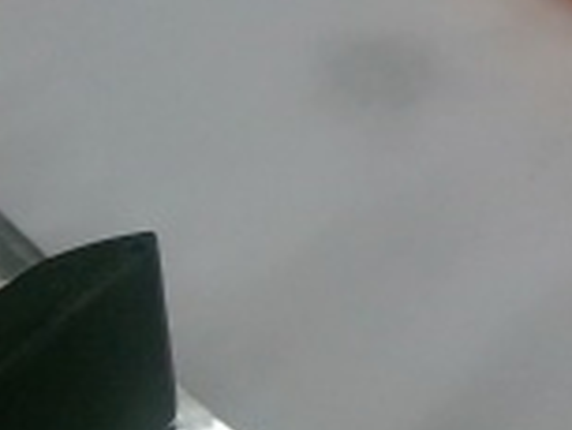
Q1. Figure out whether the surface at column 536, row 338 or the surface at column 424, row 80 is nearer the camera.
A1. surface at column 536, row 338

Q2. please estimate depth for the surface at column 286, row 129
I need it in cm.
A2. 34.5

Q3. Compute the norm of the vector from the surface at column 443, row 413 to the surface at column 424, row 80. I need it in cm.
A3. 15.6

